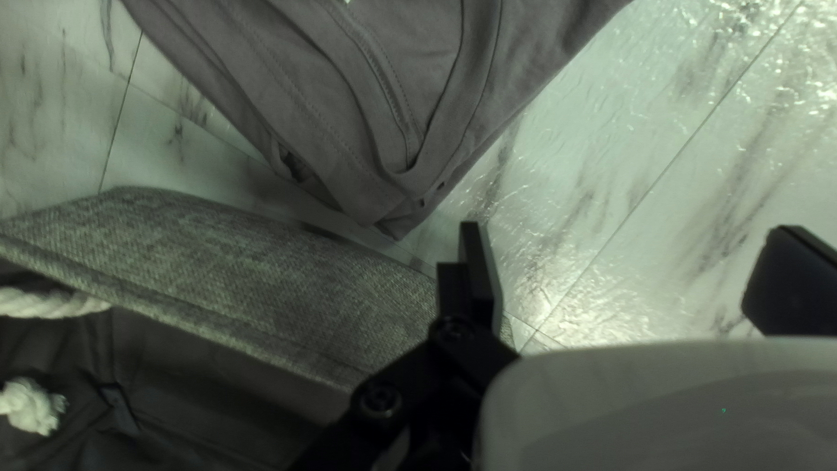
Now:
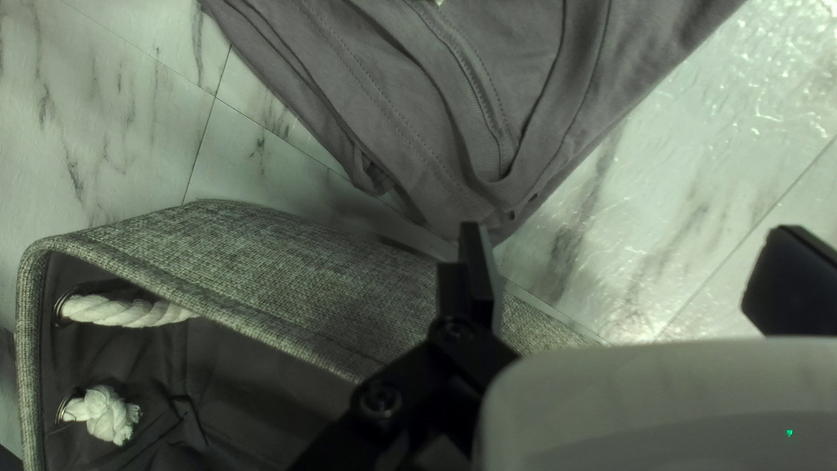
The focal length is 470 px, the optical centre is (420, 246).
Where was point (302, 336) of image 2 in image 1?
[220, 322]
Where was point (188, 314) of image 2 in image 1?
[109, 304]
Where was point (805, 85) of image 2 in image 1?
[670, 88]
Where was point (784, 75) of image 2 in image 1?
[652, 78]
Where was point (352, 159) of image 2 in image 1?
[270, 149]
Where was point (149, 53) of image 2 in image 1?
[54, 35]
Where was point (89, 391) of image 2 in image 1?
[9, 384]
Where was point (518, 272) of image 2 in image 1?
[432, 254]
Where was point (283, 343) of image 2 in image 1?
[201, 329]
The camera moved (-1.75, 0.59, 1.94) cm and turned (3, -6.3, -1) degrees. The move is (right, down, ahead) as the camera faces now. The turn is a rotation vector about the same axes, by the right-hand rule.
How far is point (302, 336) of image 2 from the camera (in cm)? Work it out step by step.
Same point in image 1: (220, 322)
Lens distortion: small
Without the rotation = (220, 322) rotated by (-3, 6.3, 1) degrees = (276, 341)
Disparity in x = 276 - 302 = -26 px
Pixels from centre = 276 - 420 = -144 px
Depth = (focal length · move right - pixels from centre · move ahead) / disparity = (470 · (-1.75) - (-144) · 1.94) / (-26) = (-822.5 - (-279.36)) / (-26) = -543.14 / (-26) = 20.9 cm
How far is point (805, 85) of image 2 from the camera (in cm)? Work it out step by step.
Same point in image 1: (670, 88)
Lens distortion: small
Without the rotation = (670, 88) rotated by (-3, 6.3, 1) degrees = (739, 110)
Disparity in x = 739 - 805 = -66 px
Pixels from centre = 739 - 420 = 319 px
Depth = (focal length · move right - pixels from centre · move ahead) / disparity = (470 · (-1.75) - 319 · 1.94) / (-66) = (-822.5 - 618.86) / (-66) = -1441.36 / (-66) = 21.8 cm
